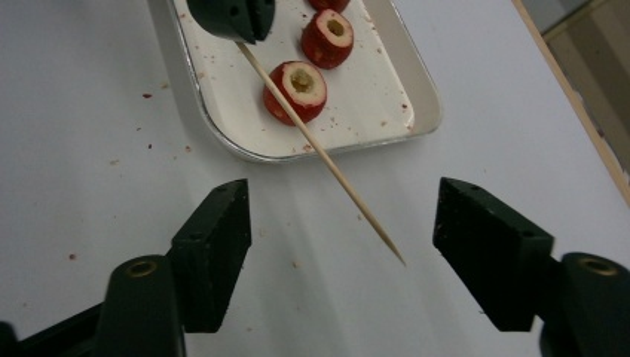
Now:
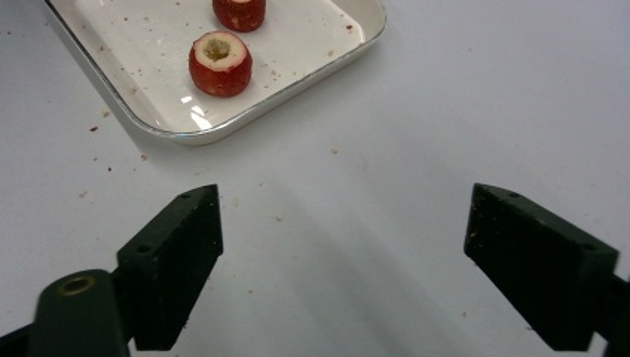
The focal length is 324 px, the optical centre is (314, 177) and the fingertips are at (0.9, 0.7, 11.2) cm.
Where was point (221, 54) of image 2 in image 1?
[299, 84]
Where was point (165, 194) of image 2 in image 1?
[197, 196]
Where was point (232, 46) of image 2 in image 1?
[315, 85]
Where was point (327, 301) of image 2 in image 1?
out of view
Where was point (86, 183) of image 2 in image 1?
[121, 151]
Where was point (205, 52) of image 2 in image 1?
[291, 78]
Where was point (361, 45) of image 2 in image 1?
[413, 134]
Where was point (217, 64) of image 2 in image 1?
[298, 96]
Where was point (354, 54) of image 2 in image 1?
[407, 139]
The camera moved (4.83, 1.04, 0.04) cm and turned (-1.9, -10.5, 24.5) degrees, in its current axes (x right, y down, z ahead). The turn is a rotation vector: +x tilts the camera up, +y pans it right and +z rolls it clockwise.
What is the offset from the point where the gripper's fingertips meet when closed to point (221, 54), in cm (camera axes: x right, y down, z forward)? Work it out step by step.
Match in image 1: (299, 84)
Lens distortion: small
Corrected for the turn = (299, 84) rotated by (1.9, 10.5, -24.5) degrees = (317, 75)
Parallax in x = 317 - 221 = 96 px
Pixels from centre = 317 - 314 = 3 px
Depth = (focal length * move right - pixels from centre * move ahead) / parallax = (324 * 4.83 - 3 * 0.04) / 96 = (1564.92 - 0.12) / 96 = 1564.8 / 96 = 16.3 cm
Right of the camera = (x - centre x) * depth / focal length = (221 - 314) * 16.3 / 324 = -4.7 cm
Down from the camera = (y - centre y) * depth / focal length = (54 - 177) * 16.3 / 324 = -6.2 cm
From the fingertips = (right, down, depth) - fingertips = (-4.7, -6.2, 16.3) - (0.9, 0.7, 11.2) = (-5.6, -6.9, 5.1) cm
Between the fingers? no
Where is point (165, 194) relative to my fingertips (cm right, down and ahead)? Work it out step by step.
Match in image 1: (197, 196)
Lens distortion: small
Corrected for the turn = (197, 196) rotated by (1.9, 10.5, -24.5) degrees = (274, 217)
Parallax in x = 274 - 165 = 109 px
Pixels from centre = 274 - 314 = -40 px
Depth = (focal length * move right - pixels from centre * move ahead) / parallax = (324 * 4.83 - (-40) * 0.04) / 109 = (1564.92 - (-1.6)) / 109 = 1566.52 / 109 = 14.4 cm
Right of the camera = (x - centre x) * depth / focal length = (165 - 314) * 14.4 / 324 = -6.6 cm
Down from the camera = (y - centre y) * depth / focal length = (194 - 177) * 14.4 / 324 = 0.8 cm
From the fingertips = (right, down, depth) - fingertips = (-6.6, 0.8, 14.4) - (0.9, 0.7, 11.2) = (-7.5, 0.1, 3.2) cm
Between the fingers? no
